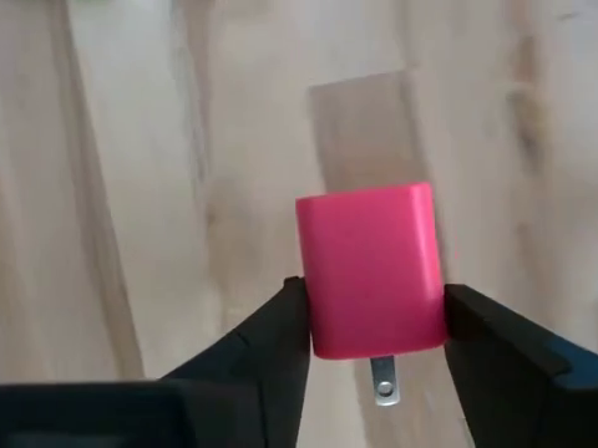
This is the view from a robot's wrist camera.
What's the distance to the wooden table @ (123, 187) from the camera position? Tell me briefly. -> From where the picture was taken, the wooden table @ (123, 187) is about 17.0 centimeters away.
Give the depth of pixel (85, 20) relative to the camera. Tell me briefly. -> The distance between the lens and pixel (85, 20) is 16.6 centimeters.
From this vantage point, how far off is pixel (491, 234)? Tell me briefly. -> Seen from the camera, pixel (491, 234) lies at a depth of 14.9 centimeters.
